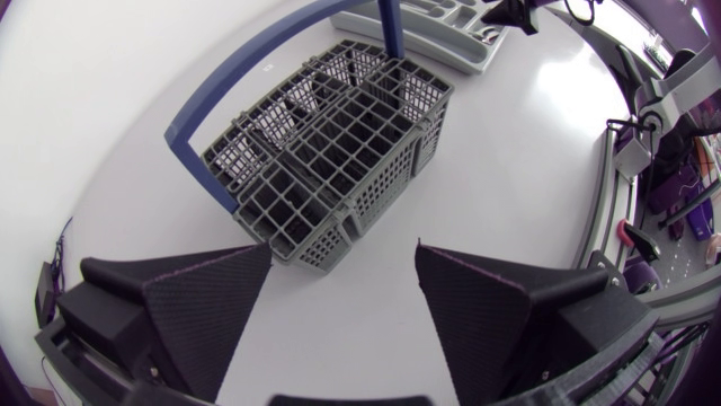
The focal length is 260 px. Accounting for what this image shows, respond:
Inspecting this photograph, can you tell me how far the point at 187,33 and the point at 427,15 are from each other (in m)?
0.588

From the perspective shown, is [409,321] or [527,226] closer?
[409,321]

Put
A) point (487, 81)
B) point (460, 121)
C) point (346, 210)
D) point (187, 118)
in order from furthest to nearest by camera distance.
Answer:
point (487, 81) → point (460, 121) → point (346, 210) → point (187, 118)

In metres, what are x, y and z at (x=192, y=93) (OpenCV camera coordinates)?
(-0.360, -0.207, 0.476)

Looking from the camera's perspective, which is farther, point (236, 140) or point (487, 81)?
point (487, 81)

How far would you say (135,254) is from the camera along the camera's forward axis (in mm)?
318

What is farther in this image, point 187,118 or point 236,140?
point 236,140

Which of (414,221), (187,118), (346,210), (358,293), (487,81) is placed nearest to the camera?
(187,118)

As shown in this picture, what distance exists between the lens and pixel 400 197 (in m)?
0.304

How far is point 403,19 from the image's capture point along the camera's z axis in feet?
1.431

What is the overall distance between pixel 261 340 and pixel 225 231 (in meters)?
0.152

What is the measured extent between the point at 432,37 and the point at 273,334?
55.9 centimetres

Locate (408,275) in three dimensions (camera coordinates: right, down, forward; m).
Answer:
(0.064, 0.101, 0.264)

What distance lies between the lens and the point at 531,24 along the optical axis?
0.700 ft

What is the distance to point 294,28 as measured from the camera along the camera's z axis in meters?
0.134

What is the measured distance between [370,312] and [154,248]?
0.349 m

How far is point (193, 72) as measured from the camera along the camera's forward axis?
20.42 inches

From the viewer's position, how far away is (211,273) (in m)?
0.062

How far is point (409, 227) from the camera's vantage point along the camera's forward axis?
288 mm

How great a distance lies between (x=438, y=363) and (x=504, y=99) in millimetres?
394

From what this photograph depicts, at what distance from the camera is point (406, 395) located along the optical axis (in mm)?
202

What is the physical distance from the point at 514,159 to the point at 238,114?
0.450 meters

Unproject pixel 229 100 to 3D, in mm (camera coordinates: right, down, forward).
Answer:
(-232, -159, 434)
